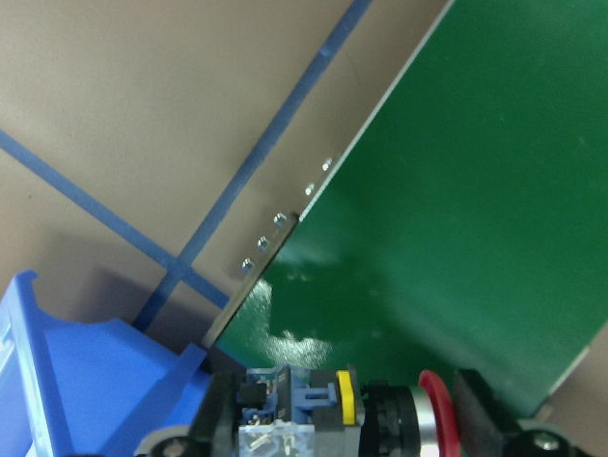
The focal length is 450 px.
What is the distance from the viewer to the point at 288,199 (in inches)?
11.31

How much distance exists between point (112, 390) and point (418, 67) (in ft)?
0.698

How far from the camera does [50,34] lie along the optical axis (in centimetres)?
28.5

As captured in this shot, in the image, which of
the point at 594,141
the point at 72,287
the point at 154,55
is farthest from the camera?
the point at 72,287

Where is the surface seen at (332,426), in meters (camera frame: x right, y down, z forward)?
(0.008, 0.059, 0.132)

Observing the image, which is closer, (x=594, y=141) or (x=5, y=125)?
(x=594, y=141)

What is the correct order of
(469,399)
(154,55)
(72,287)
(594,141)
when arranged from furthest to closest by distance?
(72,287) > (154,55) > (594,141) > (469,399)

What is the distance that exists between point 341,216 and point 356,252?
19mm

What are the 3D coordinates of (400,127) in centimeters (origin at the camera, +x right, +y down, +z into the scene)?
(4.5, -4.7, 20.9)

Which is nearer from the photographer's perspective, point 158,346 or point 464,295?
point 464,295

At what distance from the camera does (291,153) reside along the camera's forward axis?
0.931 ft

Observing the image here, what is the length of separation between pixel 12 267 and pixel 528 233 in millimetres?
319

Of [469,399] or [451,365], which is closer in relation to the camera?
[469,399]

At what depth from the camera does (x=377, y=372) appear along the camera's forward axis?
0.222m

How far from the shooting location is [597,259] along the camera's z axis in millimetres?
209

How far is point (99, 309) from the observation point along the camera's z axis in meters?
0.303

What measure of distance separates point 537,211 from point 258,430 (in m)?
0.160

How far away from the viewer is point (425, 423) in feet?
0.458

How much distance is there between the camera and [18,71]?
11.36 inches

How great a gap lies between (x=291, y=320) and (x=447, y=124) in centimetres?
12.0

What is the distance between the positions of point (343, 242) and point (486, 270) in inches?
2.75

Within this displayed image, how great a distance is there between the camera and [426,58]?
20.5cm

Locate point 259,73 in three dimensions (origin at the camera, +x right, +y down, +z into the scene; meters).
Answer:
(-0.028, -0.096, 0.280)
